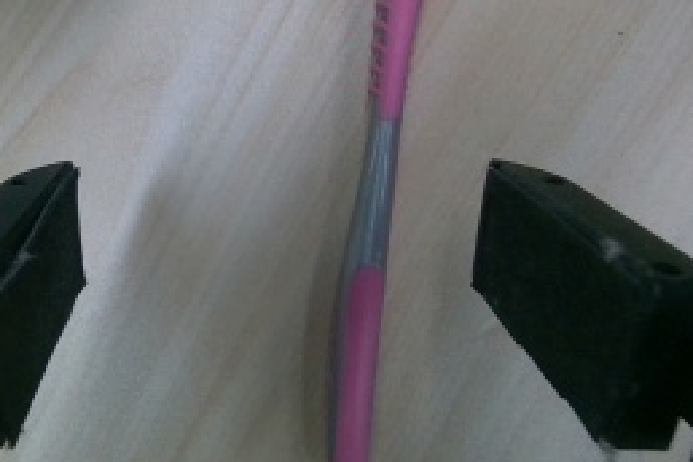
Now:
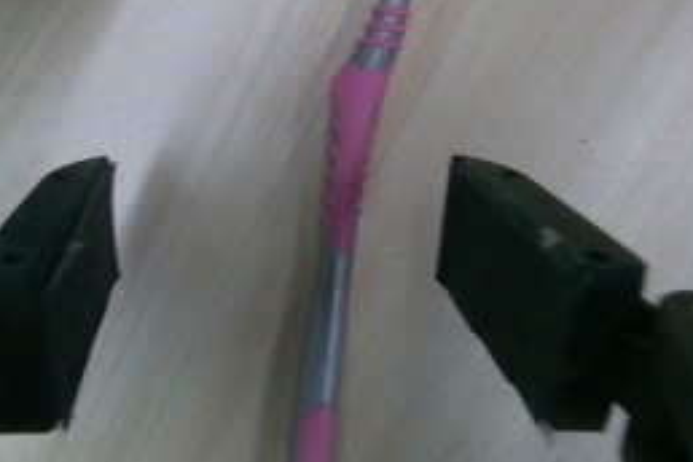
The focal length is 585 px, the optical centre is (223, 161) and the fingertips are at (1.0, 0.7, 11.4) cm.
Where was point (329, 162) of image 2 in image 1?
[378, 38]
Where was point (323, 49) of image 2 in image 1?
out of view
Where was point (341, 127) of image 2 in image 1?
[389, 5]
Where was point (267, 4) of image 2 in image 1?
out of view
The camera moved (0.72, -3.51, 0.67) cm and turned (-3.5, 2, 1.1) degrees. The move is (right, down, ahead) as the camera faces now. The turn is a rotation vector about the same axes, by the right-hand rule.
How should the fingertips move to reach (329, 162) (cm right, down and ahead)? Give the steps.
Match in image 1: (378, 38)
Lens distortion: small
Without the rotation = (378, 38) rotated by (3.5, -2, -1.1) degrees = (356, -1)
Disparity in y = -1 - 162 = -163 px
Pixels from centre = -1 - 161 = -162 px
Depth = (focal length * move down - pixels from centre * move ahead) / disparity = (585 * (-3.51) - (-162) * 0.67) / (-163) = (-2053.35 - (-108.54)) / (-163) = -1944.81 / (-163) = 11.9 cm
Right of the camera = (x - centre x) * depth / focal length = (329 - 223) * 11.9 / 585 = 2.2 cm
Down from the camera = (y - centre y) * depth / focal length = (162 - 161) * 11.9 / 585 = 0.0 cm
From the fingertips = (right, down, depth) - fingertips = (2.2, 0.0, 11.9) - (1.0, 0.7, 11.4) = (1.2, -0.7, 0.5) cm
Would the fingertips close on that exact spot? maybe
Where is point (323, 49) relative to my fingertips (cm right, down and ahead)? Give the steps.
Match in image 1: out of view, so can't triangulate
Depth ≈ 12.9 cm
Right of the camera = (x - centre x) * depth / focal length = (323 - 223) * 12.9 / 585 = 2.2 cm
Down from the camera = (y - centre y) * depth / focal length = (49 - 161) * 12.9 / 585 = -2.5 cm
From the fingertips = (right, down, depth) - fingertips = (2.2, -2.5, 12.9) - (1.0, 0.7, 11.4) = (1.2, -3.2, 1.5) cm
Would the fingertips close on that exact spot? no
